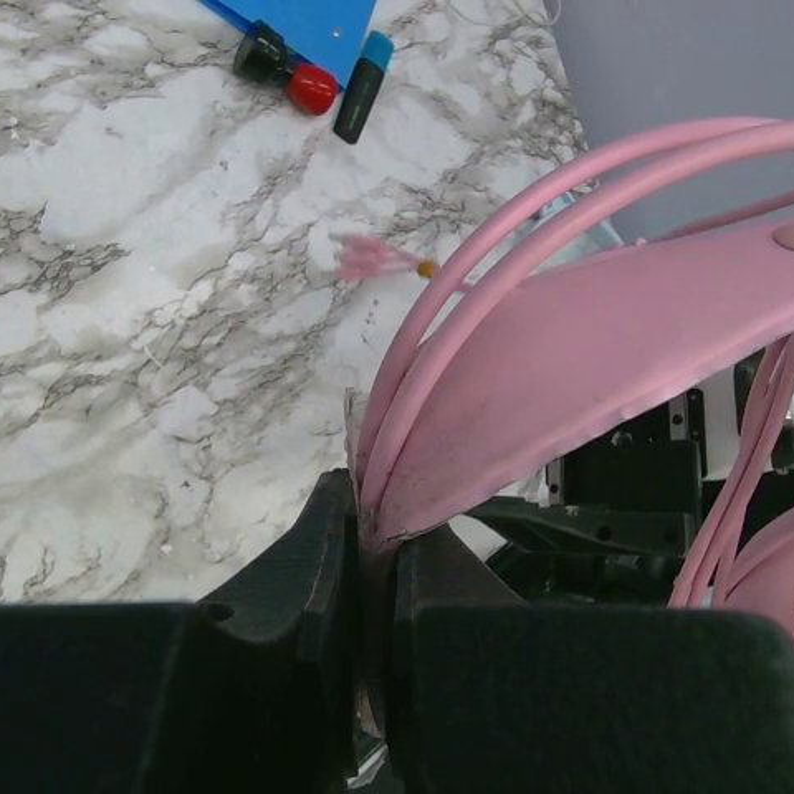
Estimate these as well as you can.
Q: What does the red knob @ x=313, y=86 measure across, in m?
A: Approx. 0.04 m.
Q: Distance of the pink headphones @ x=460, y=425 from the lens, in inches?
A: Approx. 4 in.
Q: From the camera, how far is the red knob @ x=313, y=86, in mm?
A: Approx. 514 mm.
